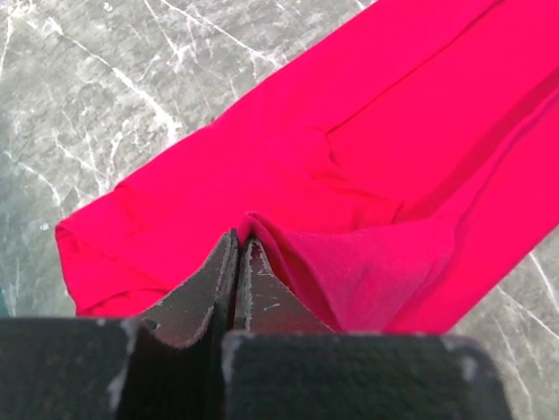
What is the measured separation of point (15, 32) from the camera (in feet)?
1.500

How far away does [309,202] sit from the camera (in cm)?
36.9

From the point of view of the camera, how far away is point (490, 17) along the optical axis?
0.446 metres

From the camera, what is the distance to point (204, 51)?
1.455 feet

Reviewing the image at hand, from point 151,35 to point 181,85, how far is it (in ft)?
0.246

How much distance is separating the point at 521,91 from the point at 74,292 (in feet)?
1.414

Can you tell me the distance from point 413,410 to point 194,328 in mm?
50

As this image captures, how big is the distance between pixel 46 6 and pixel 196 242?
33.6cm

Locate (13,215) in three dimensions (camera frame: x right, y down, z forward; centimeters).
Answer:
(-23.7, 0.5, 38.2)

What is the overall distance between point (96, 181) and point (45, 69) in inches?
5.83

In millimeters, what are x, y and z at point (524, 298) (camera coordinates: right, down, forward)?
(191, 69, 353)

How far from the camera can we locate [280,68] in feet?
1.392

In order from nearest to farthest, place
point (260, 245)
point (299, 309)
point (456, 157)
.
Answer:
point (299, 309), point (260, 245), point (456, 157)

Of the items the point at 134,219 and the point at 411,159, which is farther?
the point at 411,159

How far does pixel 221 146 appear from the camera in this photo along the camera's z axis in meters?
0.390

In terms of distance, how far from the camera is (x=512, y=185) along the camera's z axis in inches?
14.95

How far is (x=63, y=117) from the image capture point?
418mm

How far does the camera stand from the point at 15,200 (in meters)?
0.388

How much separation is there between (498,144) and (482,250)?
0.101 meters

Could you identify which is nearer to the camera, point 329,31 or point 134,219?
point 134,219

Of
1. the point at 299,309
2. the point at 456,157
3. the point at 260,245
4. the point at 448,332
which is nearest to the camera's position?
the point at 299,309

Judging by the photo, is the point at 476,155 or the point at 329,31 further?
the point at 329,31

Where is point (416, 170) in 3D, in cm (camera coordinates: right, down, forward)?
(11.8, -3.4, 38.6)
